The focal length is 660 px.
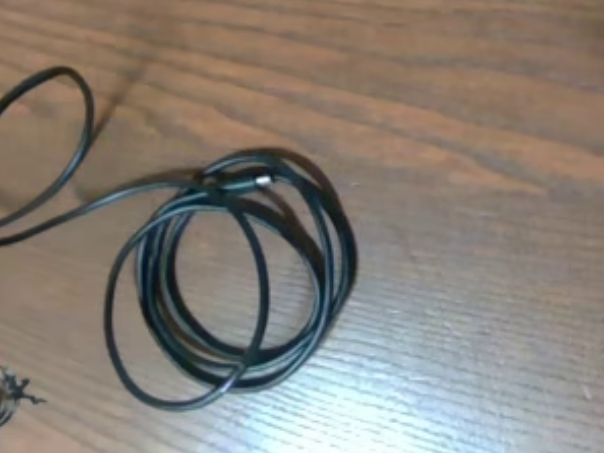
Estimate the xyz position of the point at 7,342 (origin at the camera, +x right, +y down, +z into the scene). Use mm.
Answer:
(-172, 67, 390)

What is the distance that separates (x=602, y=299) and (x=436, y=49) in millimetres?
131

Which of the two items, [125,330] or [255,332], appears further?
[125,330]

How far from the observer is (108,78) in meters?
0.365

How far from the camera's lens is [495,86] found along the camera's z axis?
29.2 cm

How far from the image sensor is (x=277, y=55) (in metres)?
0.329

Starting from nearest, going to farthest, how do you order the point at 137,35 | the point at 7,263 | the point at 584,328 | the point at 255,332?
the point at 584,328 < the point at 255,332 < the point at 137,35 < the point at 7,263

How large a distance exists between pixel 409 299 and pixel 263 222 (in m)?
0.080

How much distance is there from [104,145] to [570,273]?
248 mm

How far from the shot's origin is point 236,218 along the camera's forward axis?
0.330 m

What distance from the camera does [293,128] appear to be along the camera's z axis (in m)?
0.326

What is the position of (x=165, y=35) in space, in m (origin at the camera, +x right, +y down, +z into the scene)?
(-0.074, -0.104, 0.353)

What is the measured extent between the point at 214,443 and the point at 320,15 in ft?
0.728

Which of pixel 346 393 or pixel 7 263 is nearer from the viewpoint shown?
pixel 346 393

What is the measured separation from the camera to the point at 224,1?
1.116 feet

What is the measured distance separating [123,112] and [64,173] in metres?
0.050

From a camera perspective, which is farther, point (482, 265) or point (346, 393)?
point (346, 393)

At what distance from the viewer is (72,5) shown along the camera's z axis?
1.231 feet

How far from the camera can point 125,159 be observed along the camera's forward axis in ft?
1.185

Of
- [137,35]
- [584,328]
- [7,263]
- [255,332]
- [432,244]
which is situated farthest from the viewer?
[7,263]

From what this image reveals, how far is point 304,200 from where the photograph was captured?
1.061 feet

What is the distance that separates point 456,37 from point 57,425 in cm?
29.8

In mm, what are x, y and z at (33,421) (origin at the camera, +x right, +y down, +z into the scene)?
(-153, 111, 383)
